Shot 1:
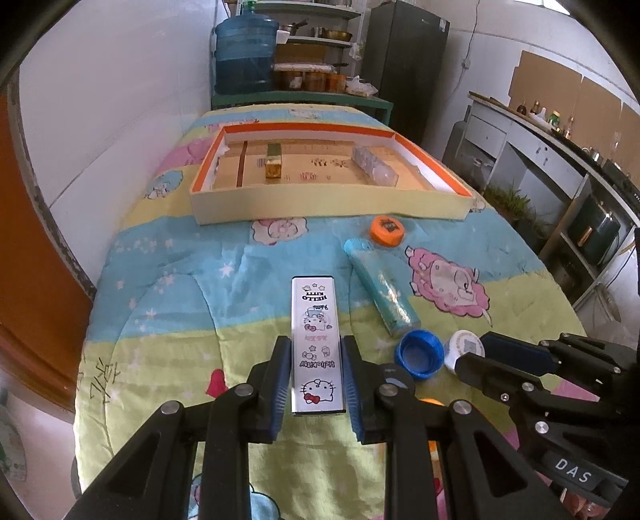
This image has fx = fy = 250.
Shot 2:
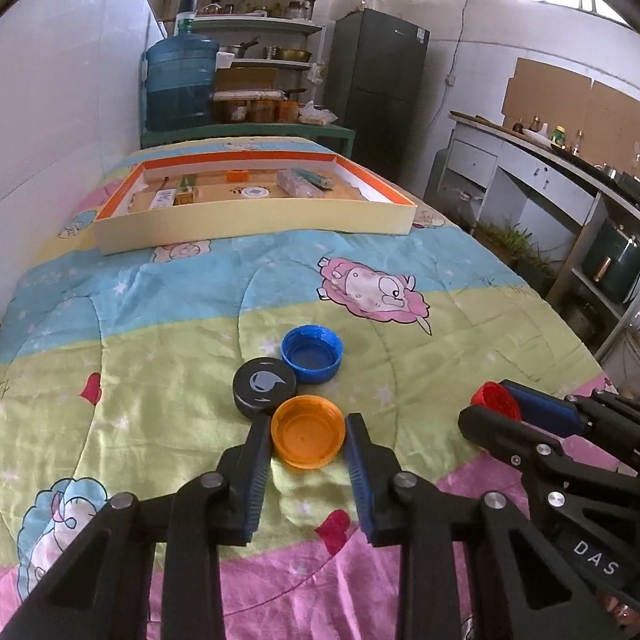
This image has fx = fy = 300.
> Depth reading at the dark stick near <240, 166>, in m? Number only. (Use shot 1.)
0.267
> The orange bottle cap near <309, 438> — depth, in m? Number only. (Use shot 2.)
0.119
